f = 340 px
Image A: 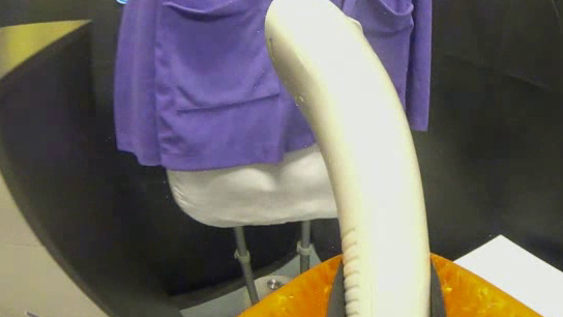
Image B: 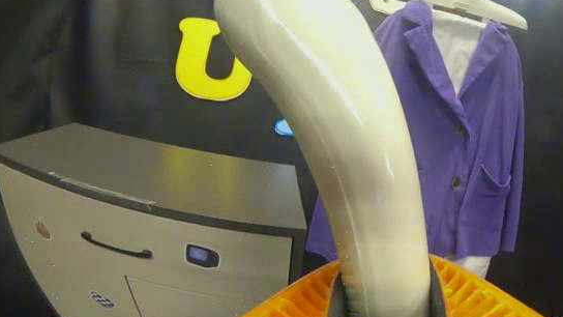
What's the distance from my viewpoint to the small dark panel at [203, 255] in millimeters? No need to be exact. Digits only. 395
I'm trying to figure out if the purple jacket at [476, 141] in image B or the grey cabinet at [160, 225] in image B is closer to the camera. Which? grey cabinet
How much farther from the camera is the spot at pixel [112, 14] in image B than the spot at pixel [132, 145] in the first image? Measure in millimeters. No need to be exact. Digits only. 560
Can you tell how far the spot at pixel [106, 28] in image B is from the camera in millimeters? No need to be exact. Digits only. 978
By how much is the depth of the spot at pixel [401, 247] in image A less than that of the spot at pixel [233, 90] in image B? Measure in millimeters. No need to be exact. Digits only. 982
